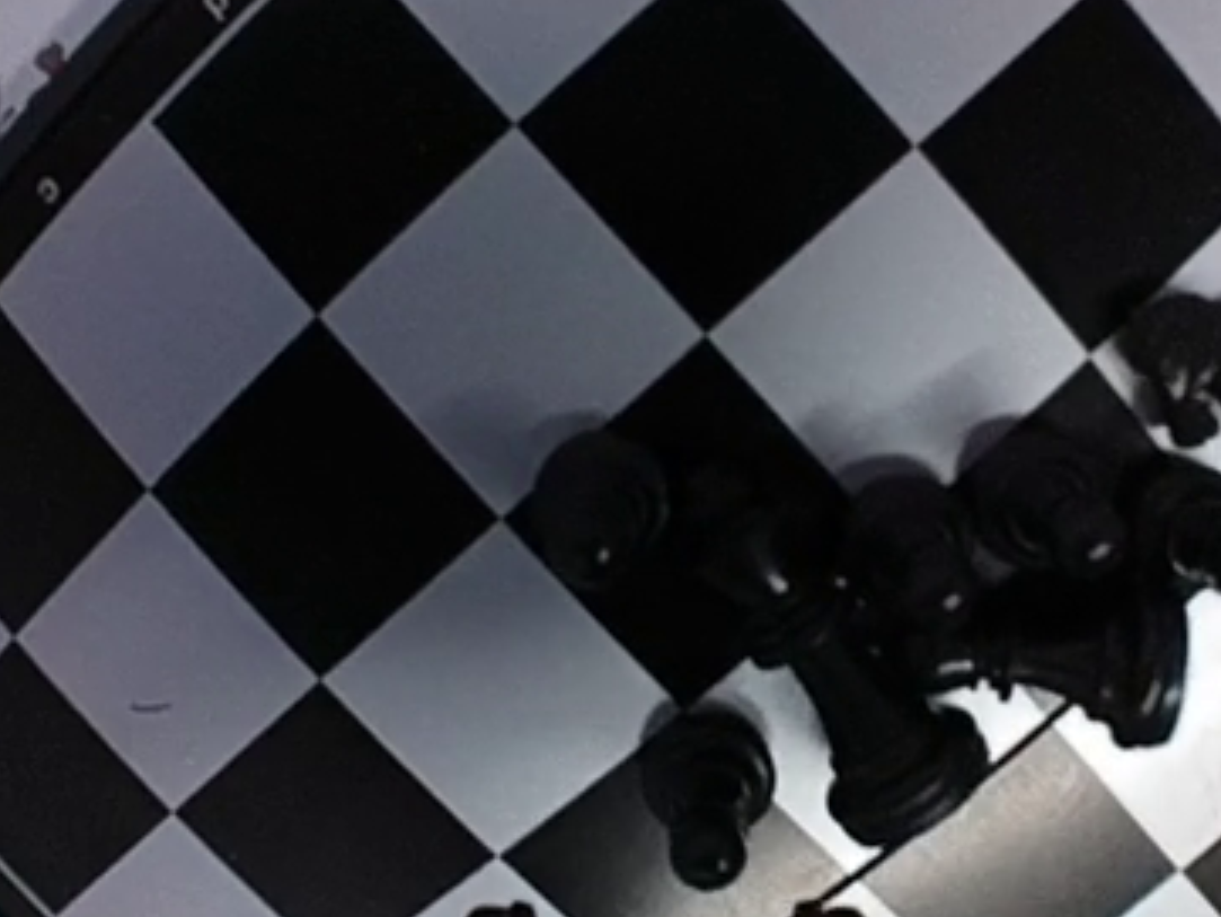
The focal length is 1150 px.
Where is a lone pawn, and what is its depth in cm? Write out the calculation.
Position in the image: (708, 793)
Edges: (655, 818), (774, 770)
Size in pixels = √((774 - 655)² + (818 - 770)²) = 128 px
Real size ≈ 1.5 cm
Distance = focal length · real size / size in pixels = 1150 · 1.5 / 128 = 13.5 cm
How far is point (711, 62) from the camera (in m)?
0.124
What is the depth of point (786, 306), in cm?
12.7
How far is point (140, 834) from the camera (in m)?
0.138
